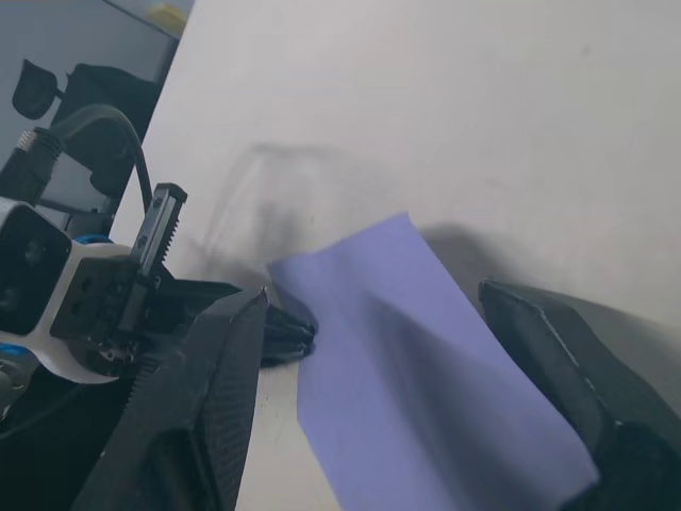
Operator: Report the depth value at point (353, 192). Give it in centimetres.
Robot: ~17 centimetres
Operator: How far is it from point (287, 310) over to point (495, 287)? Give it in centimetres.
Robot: ~10 centimetres
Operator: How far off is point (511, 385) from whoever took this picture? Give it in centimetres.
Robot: ~8 centimetres
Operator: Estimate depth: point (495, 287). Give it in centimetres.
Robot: ~9 centimetres
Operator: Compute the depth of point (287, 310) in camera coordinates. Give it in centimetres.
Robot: ~17 centimetres
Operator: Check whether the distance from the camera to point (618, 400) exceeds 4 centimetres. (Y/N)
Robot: Y
